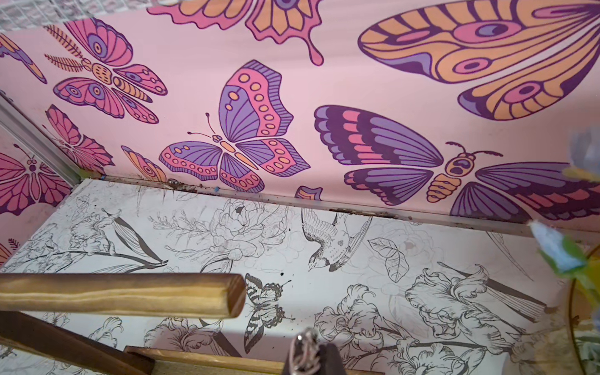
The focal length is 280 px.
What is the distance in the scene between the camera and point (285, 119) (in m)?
0.387

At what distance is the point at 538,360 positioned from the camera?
195mm

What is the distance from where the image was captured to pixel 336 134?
0.376 meters

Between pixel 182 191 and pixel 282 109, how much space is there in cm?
28.4

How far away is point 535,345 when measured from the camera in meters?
0.203

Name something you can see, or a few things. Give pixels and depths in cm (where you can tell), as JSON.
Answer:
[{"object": "crossbar", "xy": [88, 296], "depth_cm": 13.1}, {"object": "necklace", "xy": [302, 353]}, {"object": "jewelry display stand", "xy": [198, 360], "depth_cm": 31.0}]

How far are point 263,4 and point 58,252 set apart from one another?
54.0 cm

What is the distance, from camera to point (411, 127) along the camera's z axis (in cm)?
33.2

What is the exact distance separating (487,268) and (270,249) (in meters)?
0.285

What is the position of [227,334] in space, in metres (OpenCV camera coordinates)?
(-0.091, 0.174, 0.358)

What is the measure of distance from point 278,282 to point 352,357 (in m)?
0.129

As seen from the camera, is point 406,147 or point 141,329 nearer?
point 406,147

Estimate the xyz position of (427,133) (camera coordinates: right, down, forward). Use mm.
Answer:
(149, -59, 330)

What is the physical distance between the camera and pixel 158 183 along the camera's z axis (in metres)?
0.615

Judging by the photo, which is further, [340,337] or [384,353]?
[340,337]

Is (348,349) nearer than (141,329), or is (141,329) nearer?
(348,349)

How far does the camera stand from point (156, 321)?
15.52 inches

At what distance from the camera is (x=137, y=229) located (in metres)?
0.517
